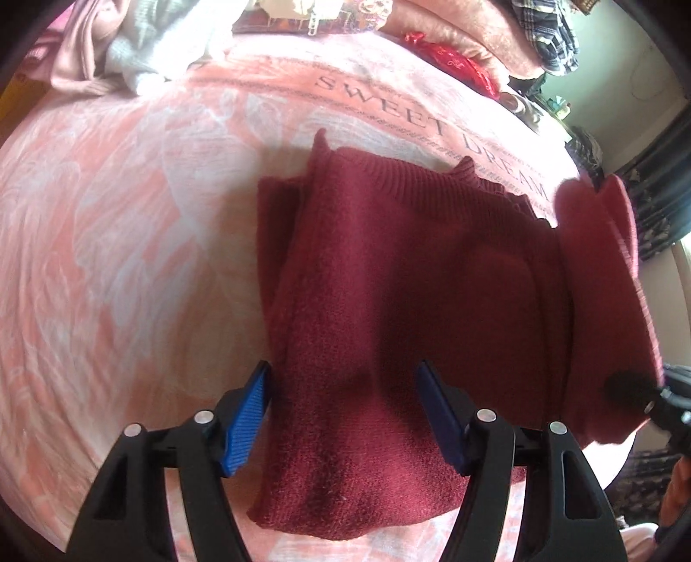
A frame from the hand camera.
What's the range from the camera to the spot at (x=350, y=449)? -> Looks like 105mm.
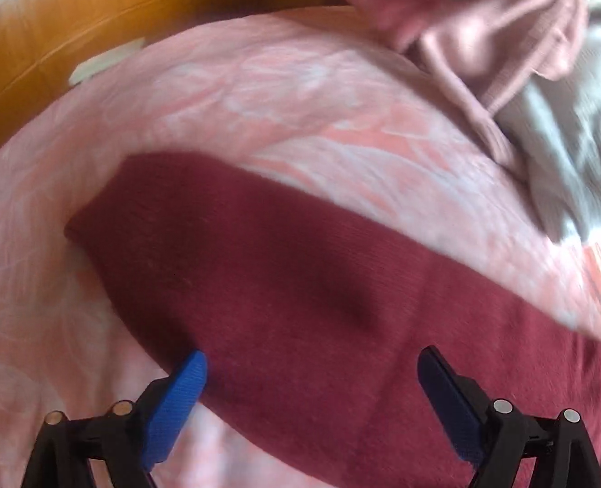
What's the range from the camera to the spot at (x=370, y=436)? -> Looks like 105mm.
